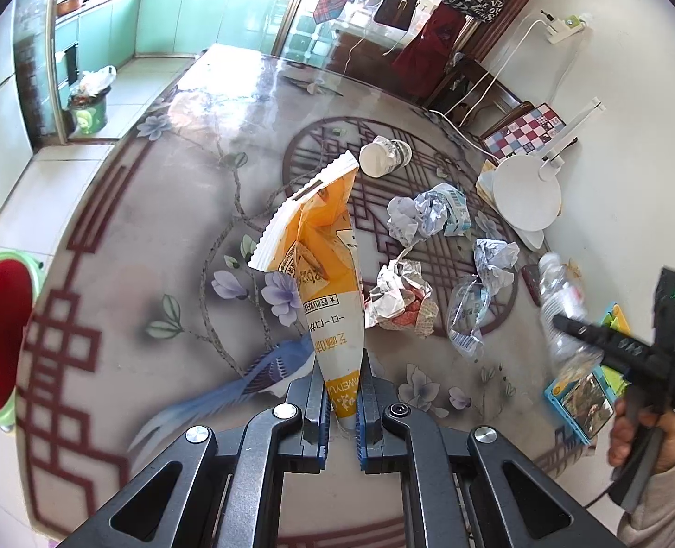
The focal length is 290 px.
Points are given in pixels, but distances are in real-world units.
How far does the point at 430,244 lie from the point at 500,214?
0.905 feet

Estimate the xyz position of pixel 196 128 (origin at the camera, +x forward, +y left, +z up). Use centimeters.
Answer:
(32.6, 19.7, 20.6)

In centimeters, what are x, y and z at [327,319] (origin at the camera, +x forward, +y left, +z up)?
(8.8, 0.3, -1.4)

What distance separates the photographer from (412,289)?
0.819 feet

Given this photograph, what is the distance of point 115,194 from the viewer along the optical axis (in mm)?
236

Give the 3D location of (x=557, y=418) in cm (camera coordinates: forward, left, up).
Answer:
(32.5, -37.3, -24.3)

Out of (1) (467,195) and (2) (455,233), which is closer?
(2) (455,233)

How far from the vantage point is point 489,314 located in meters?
0.362

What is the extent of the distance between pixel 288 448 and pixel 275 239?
2.54 inches

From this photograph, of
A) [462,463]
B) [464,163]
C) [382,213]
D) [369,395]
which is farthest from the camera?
[464,163]

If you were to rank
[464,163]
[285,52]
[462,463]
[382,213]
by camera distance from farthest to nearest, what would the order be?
[285,52], [464,163], [382,213], [462,463]

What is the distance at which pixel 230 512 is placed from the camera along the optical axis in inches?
1.57

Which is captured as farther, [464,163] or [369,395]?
[464,163]

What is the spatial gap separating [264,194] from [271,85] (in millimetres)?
305

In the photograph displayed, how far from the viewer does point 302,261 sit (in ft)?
0.308

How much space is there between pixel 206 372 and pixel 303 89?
1.731ft

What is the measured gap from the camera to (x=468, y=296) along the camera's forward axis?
32.1cm

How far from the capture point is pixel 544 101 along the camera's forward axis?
0.583 metres

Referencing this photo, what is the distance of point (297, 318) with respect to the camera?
0.842 feet

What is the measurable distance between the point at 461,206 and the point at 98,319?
19.28 inches

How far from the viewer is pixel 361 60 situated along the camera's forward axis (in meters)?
0.947

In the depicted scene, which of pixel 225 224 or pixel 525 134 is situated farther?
pixel 525 134

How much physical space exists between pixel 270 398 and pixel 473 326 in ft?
0.749
